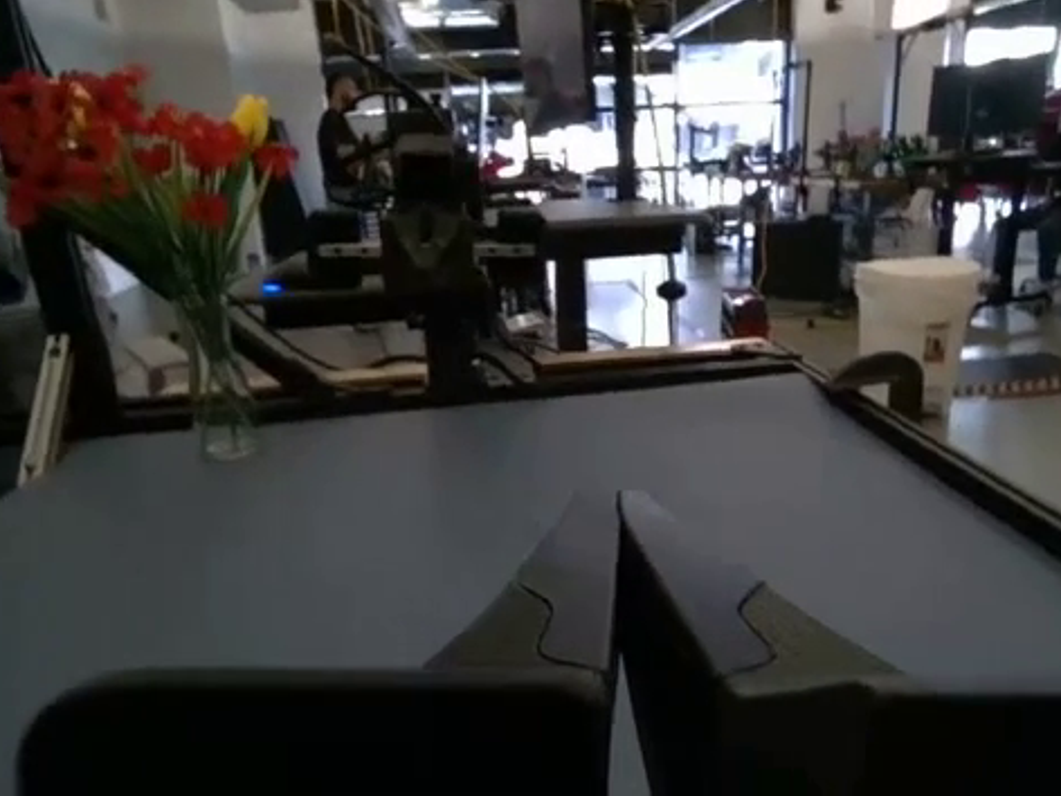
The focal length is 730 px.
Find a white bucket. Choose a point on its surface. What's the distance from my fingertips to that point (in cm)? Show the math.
Where the fingertips would meet: pixel (619, 520), depth ≈ 10.9 cm
White bucket: pixel (913, 291), depth ≈ 266.8 cm
Ahead = object depth - fingertip depth = 266.8 - 10.9 = 255.9 cm
Right of the fingertips ≈ 132.7 cm
Down from the fingertips ≈ -40.2 cm
Straight-line distance = √(ahead² + right² + down²) = √(255.9² + 132.7² + (-40.2)²) = 291.1 cm
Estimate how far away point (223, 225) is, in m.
0.562
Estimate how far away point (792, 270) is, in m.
4.688
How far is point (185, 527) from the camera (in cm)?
53.0
